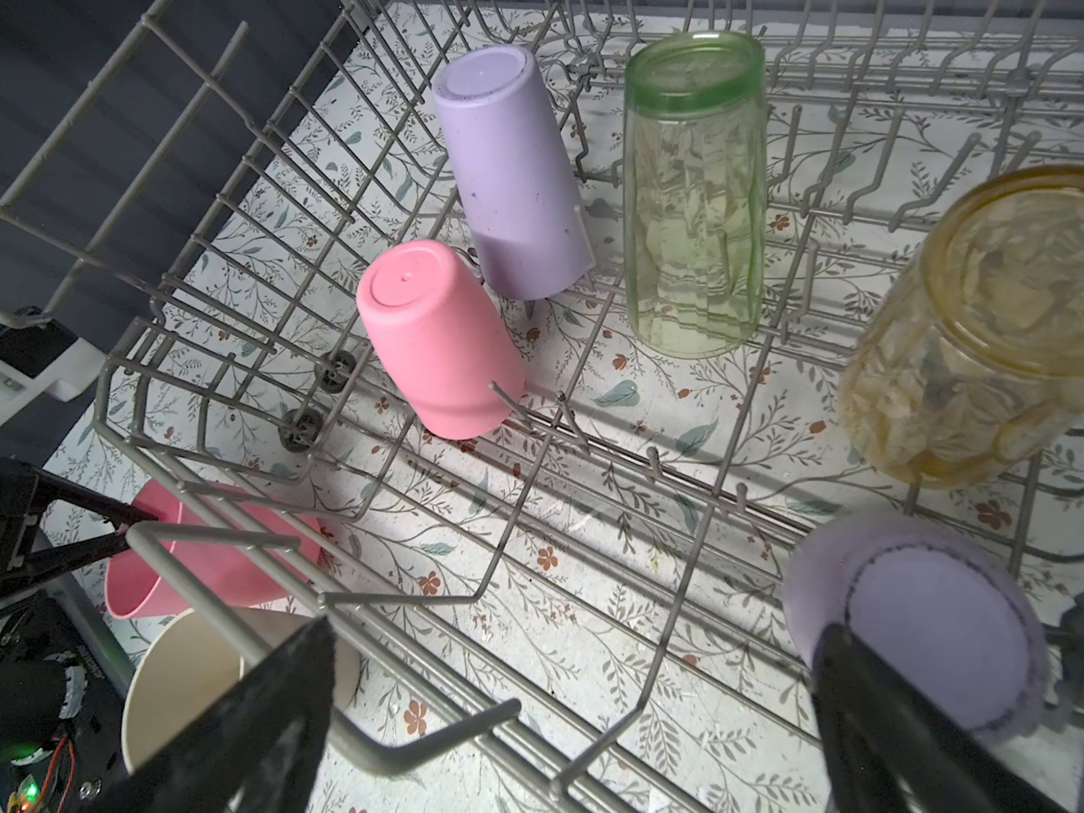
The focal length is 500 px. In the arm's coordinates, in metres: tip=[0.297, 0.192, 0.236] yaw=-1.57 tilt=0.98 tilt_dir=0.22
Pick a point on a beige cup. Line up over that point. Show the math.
Beige cup: pixel (189, 668)
Going straight down, the gripper lands at: (696, 651)
Gap right in the image ≈ -0.280 m
Gap up in the image ≈ -0.012 m
Image right, in the arm's axes = (cos(yaw), sin(yaw)) = (cos(-1.57), sin(-1.57)) = (0.001, -1.000)
Image up, in the arm's axes = (-sin(yaw), cos(yaw)) = (1.000, 0.001)
Move = gap right × image right + gap up × image up = -0.280 × (0.001, -1.000) + (-0.012) × (1.000, 0.001) = (-0.012, 0.280) m
Target = tip + move = (0.297, 0.192) + (-0.012, 0.280) = (0.285, 0.472) m
Length of the move = √((-0.012)² + 0.280²) = 0.280 m
Lined up to begin with (within 0.02 m)? 0.280 ≥ 0.02, so no
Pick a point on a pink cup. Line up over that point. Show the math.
Pink cup: pixel (437, 333)
Going straight down, the gripper lands at: (696, 651)
Gap right in the image ≈ -0.106 m
Gap up in the image ≈ 0.136 m
Image right, in the arm's axes = (cos(yaw), sin(yaw)) = (cos(-1.57), sin(-1.57)) = (0.001, -1.000)
Image up, in the arm's axes = (-sin(yaw), cos(yaw)) = (1.000, 0.001)
Move = gap right × image right + gap up × image up = -0.106 × (0.001, -1.000) + 0.136 × (1.000, 0.001) = (0.136, 0.106) m
Target = tip + move = (0.297, 0.192) + (0.136, 0.106) = (0.433, 0.298) m
Length of the move = √(0.136² + 0.106²) = 0.172 m
Lined up to begin with (within 0.02 m)? 0.172 ≥ 0.02, so no
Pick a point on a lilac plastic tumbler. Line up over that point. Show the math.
Lilac plastic tumbler: pixel (517, 183)
Going straight down, the gripper lands at: (696, 651)
Gap right in the image ≈ -0.065 m
Gap up in the image ≈ 0.219 m
Image right, in the arm's axes = (cos(yaw), sin(yaw)) = (cos(-1.57), sin(-1.57)) = (0.001, -1.000)
Image up, in the arm's axes = (-sin(yaw), cos(yaw)) = (1.000, 0.001)
Move = gap right × image right + gap up × image up = -0.065 × (0.001, -1.000) + 0.219 × (1.000, 0.001) = (0.219, 0.065) m
Target = tip + move = (0.297, 0.192) + (0.219, 0.065) = (0.516, 0.257) m
Length of the move = √(0.219² + 0.065²) = 0.228 m
Lined up to begin with (within 0.02 m)? 0.228 ≥ 0.02, so no
